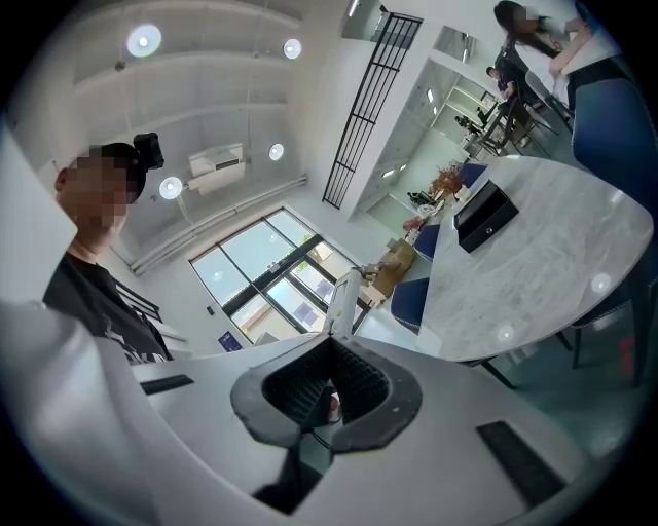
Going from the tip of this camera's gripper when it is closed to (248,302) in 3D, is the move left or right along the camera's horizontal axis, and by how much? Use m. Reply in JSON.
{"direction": "left", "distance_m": 1.922}

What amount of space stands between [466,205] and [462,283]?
1.387 feet

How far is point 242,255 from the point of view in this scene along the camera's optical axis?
3.824 metres

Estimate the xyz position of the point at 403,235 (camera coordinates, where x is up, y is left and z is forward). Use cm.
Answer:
(80.9, -256.7, 524.1)

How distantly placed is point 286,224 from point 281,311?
2702 mm

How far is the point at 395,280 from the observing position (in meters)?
3.655

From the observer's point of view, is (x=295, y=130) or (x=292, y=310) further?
(x=295, y=130)

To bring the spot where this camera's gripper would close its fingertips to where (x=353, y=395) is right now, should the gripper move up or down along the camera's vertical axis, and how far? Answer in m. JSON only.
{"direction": "down", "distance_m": 0.030}

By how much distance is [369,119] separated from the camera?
3.072 m

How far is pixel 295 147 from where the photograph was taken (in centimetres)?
446.5

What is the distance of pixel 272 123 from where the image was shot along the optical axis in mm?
3392

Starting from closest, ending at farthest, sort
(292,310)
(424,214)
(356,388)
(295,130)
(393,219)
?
(356,388), (424,214), (292,310), (295,130), (393,219)

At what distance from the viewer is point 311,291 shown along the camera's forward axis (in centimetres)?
386.8

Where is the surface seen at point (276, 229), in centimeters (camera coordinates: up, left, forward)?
(86.8, 166.9, 449.4)

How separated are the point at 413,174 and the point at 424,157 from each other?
0.726 meters

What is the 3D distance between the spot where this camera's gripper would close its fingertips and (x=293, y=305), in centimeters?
374.0

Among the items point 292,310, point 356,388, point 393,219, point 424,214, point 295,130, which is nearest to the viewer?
point 356,388

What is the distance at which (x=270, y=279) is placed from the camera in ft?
12.115

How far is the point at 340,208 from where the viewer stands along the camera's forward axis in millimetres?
5376

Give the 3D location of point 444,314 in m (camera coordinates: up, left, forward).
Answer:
(-0.174, -0.346, 0.401)

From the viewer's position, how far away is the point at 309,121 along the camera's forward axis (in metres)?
3.688

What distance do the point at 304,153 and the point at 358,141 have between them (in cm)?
186.6

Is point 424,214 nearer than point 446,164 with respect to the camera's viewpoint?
Yes

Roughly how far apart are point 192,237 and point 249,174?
2421 millimetres

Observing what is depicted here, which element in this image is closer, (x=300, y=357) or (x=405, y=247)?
(x=300, y=357)

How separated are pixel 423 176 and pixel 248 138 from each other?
5.895 metres

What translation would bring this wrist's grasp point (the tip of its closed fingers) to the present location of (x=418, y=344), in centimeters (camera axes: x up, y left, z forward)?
(-21.7, -28.0, 30.7)
